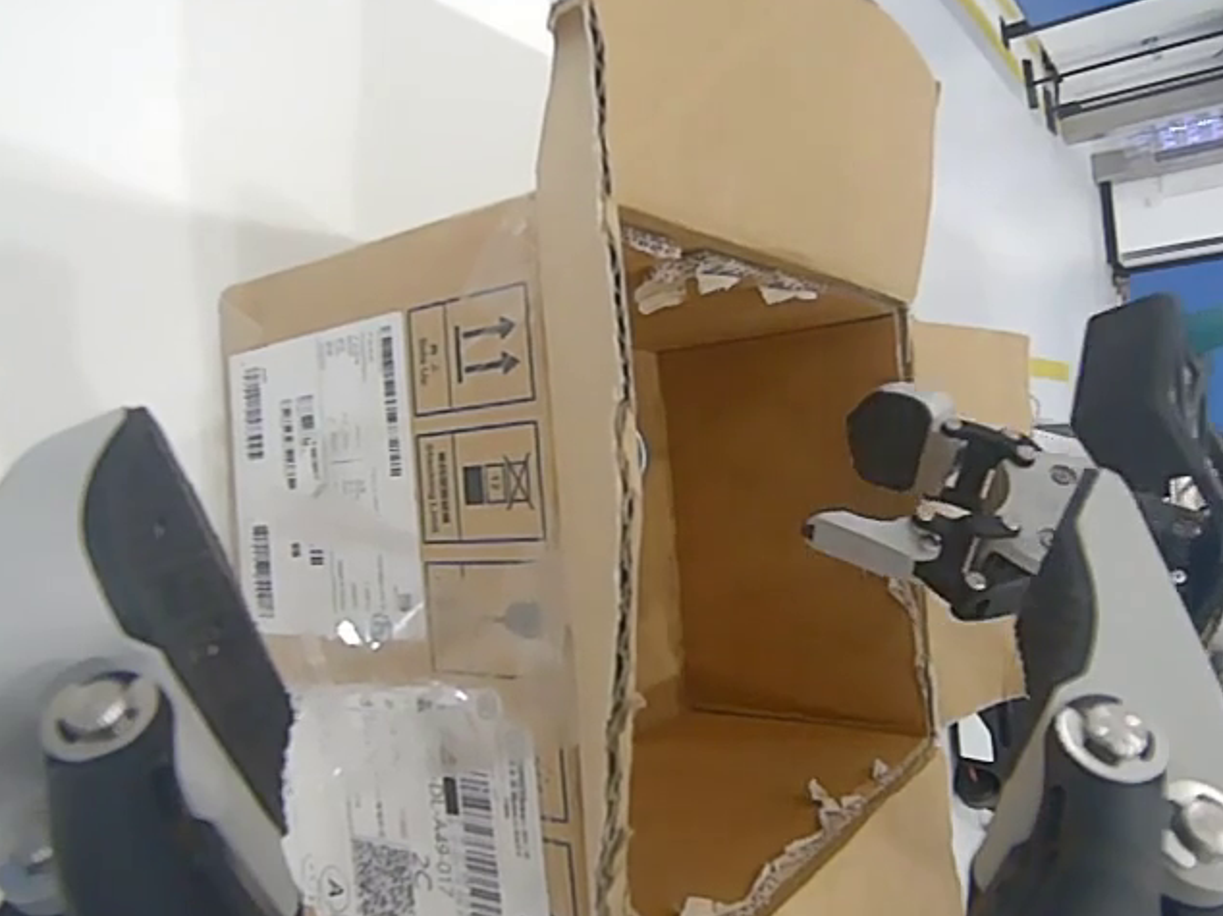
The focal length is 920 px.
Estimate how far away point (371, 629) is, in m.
0.29
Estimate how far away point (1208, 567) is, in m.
0.34
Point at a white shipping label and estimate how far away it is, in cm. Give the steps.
Position in the image: (361, 589)
Opposite edges: (315, 335), (336, 639)
Size in pixels = sqrt((336 - 315)^2 + (639 - 335)^2) = 305 px
True size: about 9.9 cm
Depth = focal length * true size / size in pixels = 920 * 9.9 / 305 = 29.9 cm
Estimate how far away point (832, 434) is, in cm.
48.8
